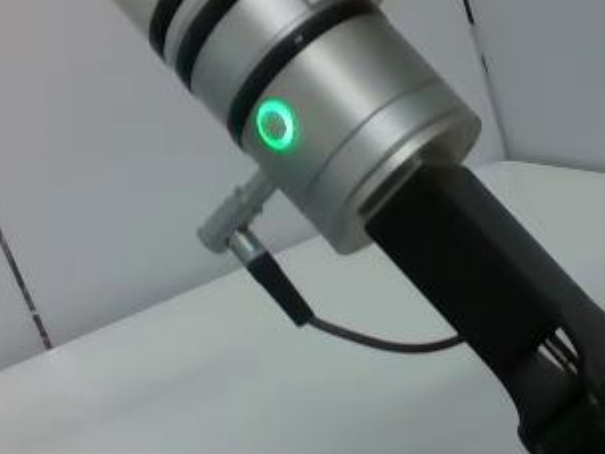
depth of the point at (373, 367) Approximately 67.0 cm.
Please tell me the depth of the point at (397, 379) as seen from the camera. Approximately 64.3 cm.
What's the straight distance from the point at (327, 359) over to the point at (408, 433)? Approximately 13.8 cm.
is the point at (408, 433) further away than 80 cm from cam No.
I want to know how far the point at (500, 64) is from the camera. Approximately 95.6 cm.
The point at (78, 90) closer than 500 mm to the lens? No.
